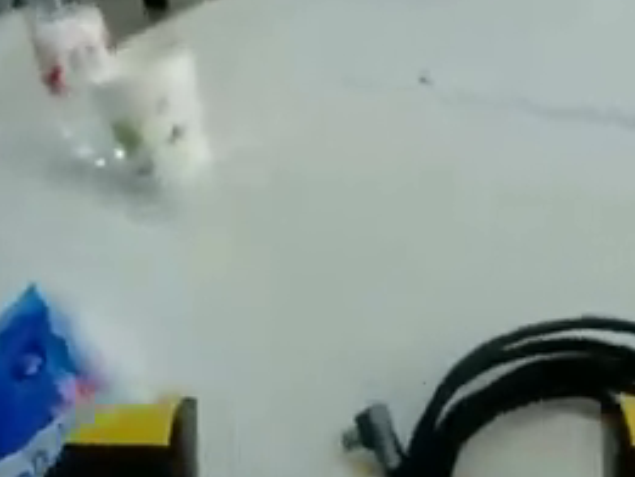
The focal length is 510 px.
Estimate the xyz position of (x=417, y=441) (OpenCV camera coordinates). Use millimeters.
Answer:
(28, 61, 144)

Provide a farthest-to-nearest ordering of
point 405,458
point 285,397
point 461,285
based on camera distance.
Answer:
point 461,285
point 285,397
point 405,458

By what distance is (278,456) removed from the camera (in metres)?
0.169

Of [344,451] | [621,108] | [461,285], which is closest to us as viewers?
[344,451]

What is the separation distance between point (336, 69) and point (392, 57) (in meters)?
0.050

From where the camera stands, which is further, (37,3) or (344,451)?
(37,3)

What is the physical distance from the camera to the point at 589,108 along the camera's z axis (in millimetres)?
294

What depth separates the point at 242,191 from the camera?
30.5 centimetres

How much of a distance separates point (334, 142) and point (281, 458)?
0.691 feet

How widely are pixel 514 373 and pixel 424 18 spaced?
44.0cm

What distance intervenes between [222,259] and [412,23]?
353 millimetres

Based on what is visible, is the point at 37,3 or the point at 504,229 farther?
the point at 37,3

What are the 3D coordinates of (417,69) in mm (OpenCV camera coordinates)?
(78, -135, 392)

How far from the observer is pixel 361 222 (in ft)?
0.843

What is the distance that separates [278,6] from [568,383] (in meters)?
0.652

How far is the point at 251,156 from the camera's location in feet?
1.099

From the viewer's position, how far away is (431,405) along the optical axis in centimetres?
15.3

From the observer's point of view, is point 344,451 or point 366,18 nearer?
point 344,451

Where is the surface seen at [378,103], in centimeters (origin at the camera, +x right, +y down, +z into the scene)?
(4.2, -9.6, 35.7)

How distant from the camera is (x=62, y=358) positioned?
7.77 inches

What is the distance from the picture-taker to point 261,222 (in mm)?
276

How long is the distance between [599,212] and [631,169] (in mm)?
45

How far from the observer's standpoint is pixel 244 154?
34.0 cm
